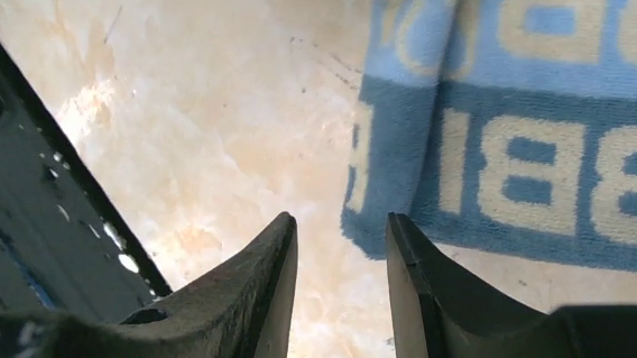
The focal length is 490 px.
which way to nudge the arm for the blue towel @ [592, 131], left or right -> right
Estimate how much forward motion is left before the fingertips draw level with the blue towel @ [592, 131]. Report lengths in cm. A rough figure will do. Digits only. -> 3
